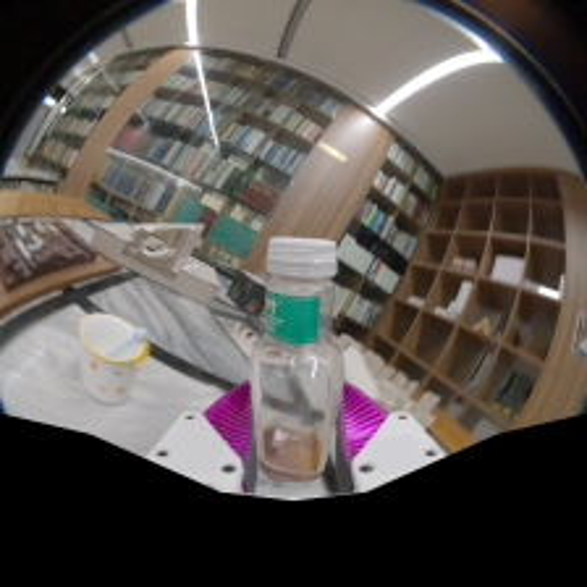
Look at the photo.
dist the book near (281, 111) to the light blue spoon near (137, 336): 2.633 m.
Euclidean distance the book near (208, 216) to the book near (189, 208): 0.217 m.
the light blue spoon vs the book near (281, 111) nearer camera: The light blue spoon.
